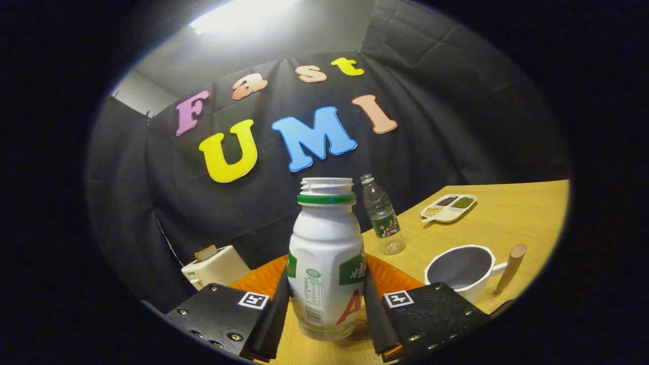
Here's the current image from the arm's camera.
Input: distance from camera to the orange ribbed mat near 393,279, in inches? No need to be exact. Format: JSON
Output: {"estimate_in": 4}
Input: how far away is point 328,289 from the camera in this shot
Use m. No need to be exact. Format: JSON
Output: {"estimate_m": 0.09}
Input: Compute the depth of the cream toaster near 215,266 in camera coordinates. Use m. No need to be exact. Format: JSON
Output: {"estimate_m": 0.30}
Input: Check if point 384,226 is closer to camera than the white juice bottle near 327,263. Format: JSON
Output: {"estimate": false}
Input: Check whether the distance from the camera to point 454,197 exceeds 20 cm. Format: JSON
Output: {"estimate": true}
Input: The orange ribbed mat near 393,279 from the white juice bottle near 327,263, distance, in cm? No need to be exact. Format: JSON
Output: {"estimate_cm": 5}
